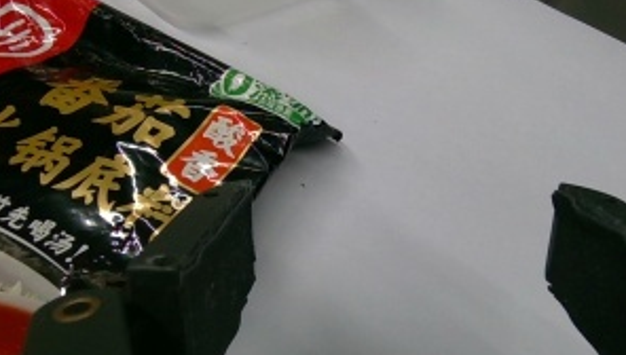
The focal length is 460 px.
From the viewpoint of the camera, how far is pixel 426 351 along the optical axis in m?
0.146

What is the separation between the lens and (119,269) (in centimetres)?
12.4

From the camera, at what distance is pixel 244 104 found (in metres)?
0.162

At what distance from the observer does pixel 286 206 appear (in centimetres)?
17.7

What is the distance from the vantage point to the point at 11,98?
15.6 centimetres

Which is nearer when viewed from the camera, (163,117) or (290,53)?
(163,117)

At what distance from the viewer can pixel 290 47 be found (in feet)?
0.821

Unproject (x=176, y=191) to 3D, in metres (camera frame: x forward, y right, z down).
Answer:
(0.139, -0.039, 0.004)

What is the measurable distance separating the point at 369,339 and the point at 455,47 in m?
0.208

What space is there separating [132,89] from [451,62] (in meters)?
0.187

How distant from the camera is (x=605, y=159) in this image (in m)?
0.235

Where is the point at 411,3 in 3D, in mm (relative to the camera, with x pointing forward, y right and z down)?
(317, 69, -123)

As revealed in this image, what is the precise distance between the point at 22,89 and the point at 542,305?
0.642ft

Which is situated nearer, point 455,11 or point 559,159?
point 559,159

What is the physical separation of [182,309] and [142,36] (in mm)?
144

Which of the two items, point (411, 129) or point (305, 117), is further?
point (411, 129)

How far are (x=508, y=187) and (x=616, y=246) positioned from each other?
13.9 cm

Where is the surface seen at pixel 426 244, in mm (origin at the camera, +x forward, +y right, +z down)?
(176, 44, 26)

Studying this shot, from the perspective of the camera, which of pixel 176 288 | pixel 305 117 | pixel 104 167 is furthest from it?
pixel 305 117

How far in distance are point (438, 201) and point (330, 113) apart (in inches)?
2.62

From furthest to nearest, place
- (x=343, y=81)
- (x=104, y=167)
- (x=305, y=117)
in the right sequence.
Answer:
(x=343, y=81) > (x=305, y=117) > (x=104, y=167)

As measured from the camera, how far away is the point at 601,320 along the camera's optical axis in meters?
0.078

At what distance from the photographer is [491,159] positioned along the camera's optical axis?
8.55 inches
